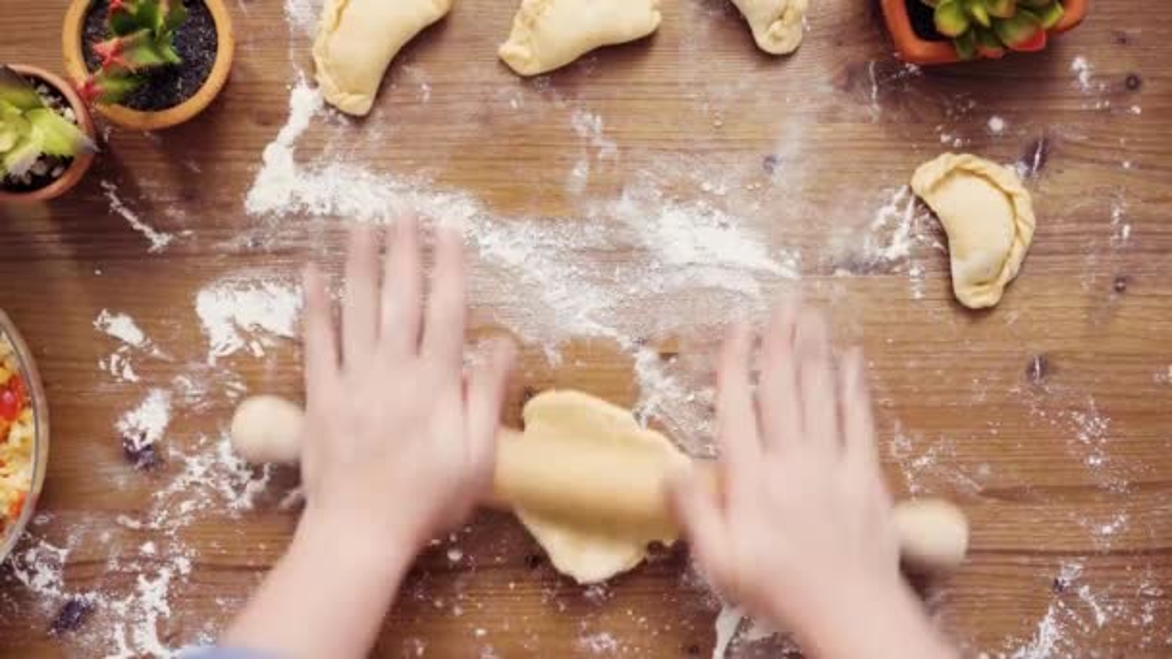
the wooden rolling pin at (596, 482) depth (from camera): 44 in
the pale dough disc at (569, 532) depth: 45 in
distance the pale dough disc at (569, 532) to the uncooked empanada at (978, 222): 11 in
